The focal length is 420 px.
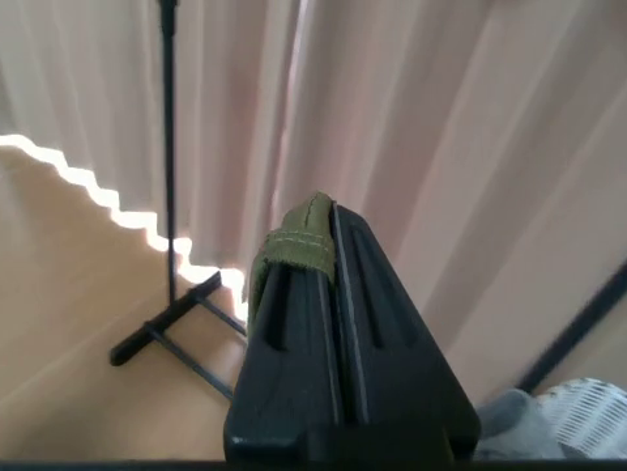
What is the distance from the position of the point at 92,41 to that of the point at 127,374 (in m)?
0.849

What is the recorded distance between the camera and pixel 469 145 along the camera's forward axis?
2.268 feet

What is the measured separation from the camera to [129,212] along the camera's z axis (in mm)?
1424

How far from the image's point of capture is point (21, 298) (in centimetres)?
116.6

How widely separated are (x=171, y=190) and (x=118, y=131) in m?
0.424

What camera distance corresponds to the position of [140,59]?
999mm

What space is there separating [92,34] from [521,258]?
1107 millimetres

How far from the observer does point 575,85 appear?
0.573m

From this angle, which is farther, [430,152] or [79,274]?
[79,274]

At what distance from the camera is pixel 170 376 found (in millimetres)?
1065

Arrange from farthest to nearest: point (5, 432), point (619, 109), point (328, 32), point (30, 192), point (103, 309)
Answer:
point (30, 192), point (103, 309), point (5, 432), point (328, 32), point (619, 109)

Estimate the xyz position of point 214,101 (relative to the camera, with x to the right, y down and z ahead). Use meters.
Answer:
(-0.219, -0.298, 0.948)

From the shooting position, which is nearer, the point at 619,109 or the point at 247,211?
the point at 619,109

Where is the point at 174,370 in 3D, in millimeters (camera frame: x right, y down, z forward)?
(-355, 346, 1079)

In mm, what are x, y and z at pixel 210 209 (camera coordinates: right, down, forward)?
(-279, -68, 1160)

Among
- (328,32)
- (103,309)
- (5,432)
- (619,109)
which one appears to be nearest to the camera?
(619,109)

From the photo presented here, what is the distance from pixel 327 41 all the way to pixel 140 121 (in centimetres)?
63.7

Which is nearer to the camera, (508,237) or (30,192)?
(508,237)

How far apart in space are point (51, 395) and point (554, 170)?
3.719ft

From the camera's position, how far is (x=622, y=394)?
2.274 ft

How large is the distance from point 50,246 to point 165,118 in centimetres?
77.5

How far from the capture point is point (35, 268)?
124.9 cm

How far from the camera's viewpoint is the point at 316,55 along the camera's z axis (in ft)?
2.463
